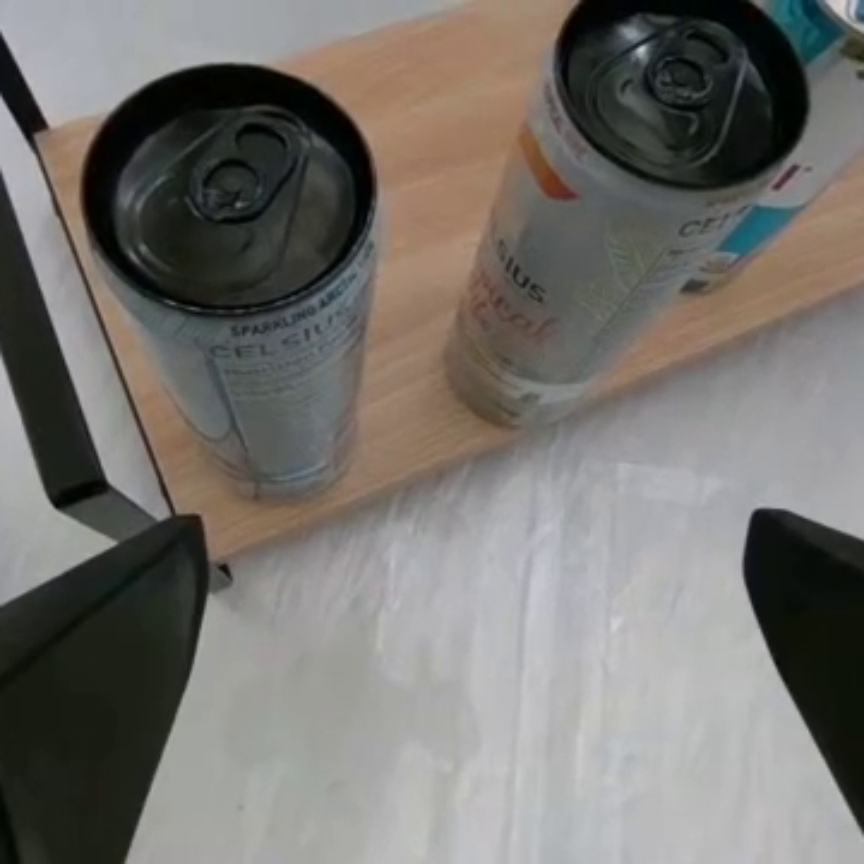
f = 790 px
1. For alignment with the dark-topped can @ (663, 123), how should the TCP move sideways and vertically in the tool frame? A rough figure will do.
0.04 m right and 0.06 m up to line up with the dark-topped can @ (663, 123).
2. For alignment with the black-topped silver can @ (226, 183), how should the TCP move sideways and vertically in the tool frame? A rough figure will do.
0.04 m left and 0.05 m up to line up with the black-topped silver can @ (226, 183).
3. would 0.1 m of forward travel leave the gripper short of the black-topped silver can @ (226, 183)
no
